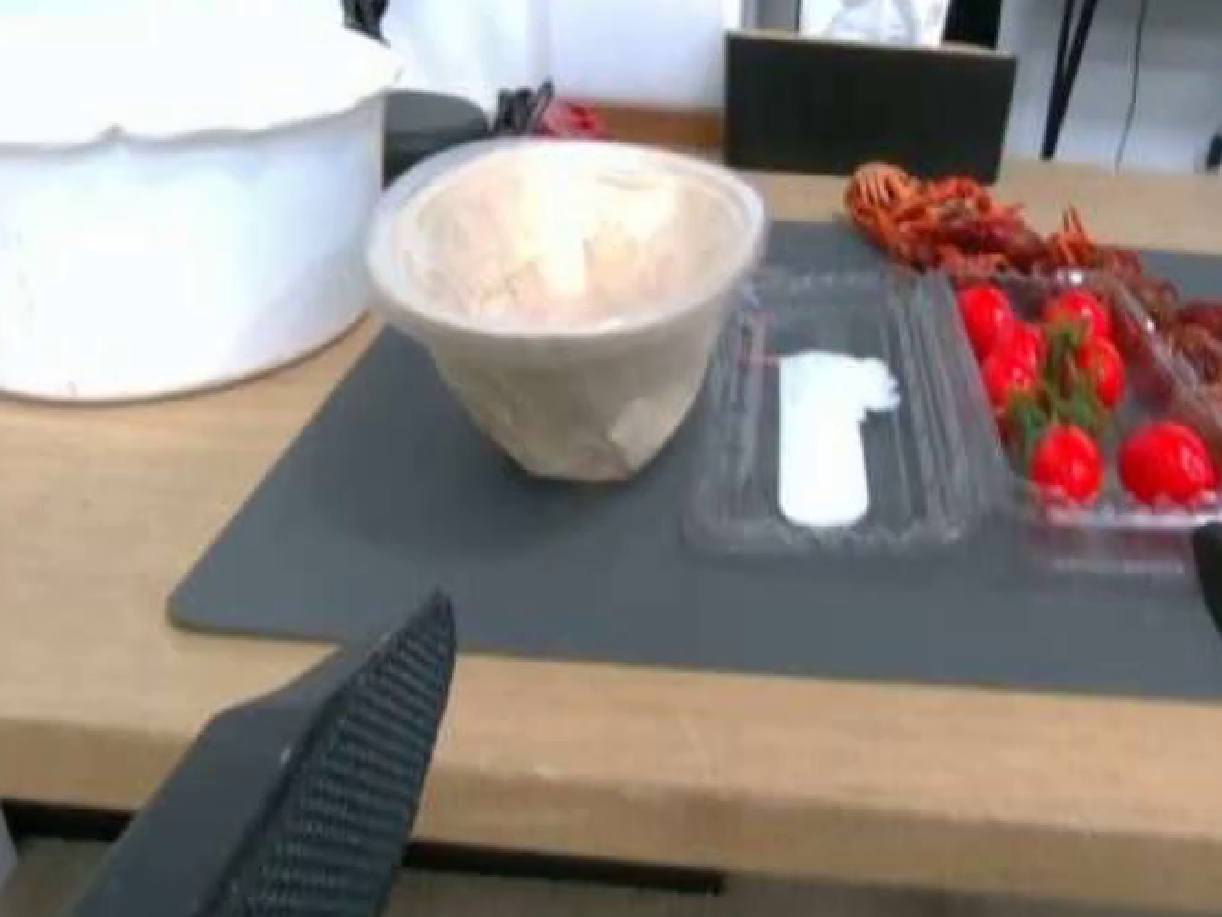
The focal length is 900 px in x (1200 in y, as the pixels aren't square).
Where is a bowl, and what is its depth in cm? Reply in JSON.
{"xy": [563, 276], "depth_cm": 41.6}
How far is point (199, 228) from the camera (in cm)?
35.0
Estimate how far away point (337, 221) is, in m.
0.403
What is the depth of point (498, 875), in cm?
118.6
